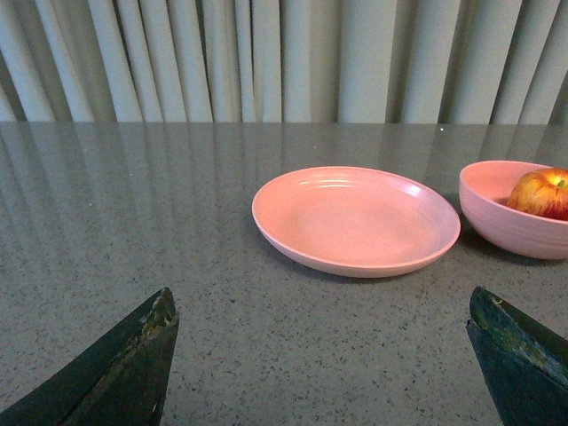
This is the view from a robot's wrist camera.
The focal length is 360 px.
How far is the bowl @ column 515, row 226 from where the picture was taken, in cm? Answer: 27.9 centimetres
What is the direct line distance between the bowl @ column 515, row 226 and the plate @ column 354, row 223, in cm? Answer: 13.8 centimetres
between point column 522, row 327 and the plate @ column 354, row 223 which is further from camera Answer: the plate @ column 354, row 223
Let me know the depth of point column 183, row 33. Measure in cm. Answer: 62.3 centimetres
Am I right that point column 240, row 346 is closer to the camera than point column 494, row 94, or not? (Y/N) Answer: Y
